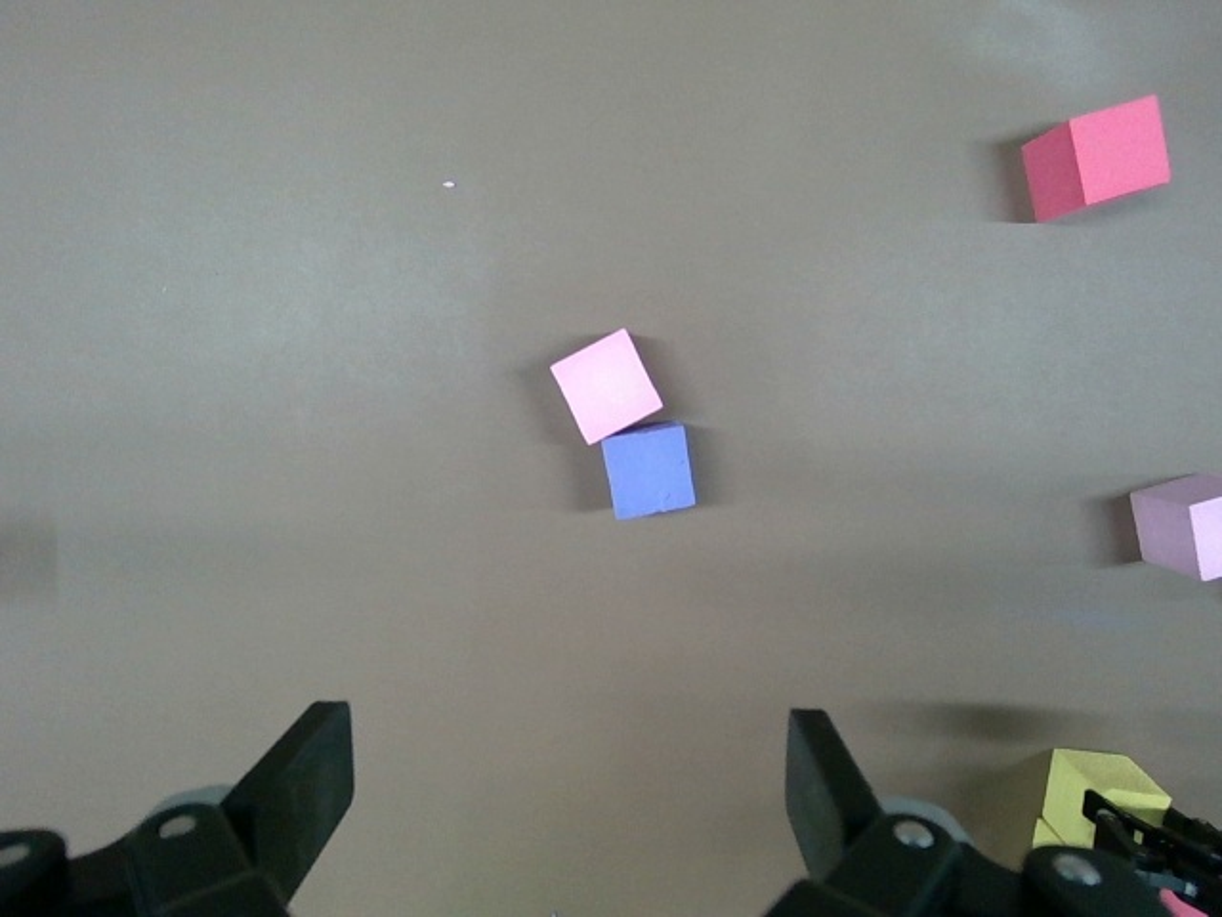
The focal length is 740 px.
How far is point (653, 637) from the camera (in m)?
0.607
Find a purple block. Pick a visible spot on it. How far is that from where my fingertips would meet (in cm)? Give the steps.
Where the fingertips would meet: pixel (570, 746), depth ≈ 16.4 cm
Purple block: pixel (646, 463), depth ≈ 52.9 cm
Forward = object depth − fingertip depth = 52.9 − 16.4 = 36.5 cm
Right of the fingertips ≈ 3.1 cm
Down from the fingertips ≈ -6.5 cm
Distance = √(forward² + right² + down²) = √(36.5² + 3.1² + (-6.5)²) = 37.2 cm
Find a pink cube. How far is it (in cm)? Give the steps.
Position in the image: (1104, 153)
Opposite edges: (1082, 115), (1109, 198)
Size in pixels = √((1109 − 1082)² + (198 − 115)²) = 87 px
True size ≈ 6.0 cm
Depth = focal length × true size / size in pixels = 740 × 6.0 / 87 = 51.0 cm
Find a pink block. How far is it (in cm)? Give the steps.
Position in the image: (608, 390)
Opposite edges: (587, 348), (626, 427)
Size in pixels = √((626 − 587)² + (427 − 348)²) = 88 px
True size ≈ 6.1 cm
Depth = focal length × true size / size in pixels = 740 × 6.1 / 88 = 51.3 cm
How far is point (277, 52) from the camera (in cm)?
54.7
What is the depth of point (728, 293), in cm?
57.2
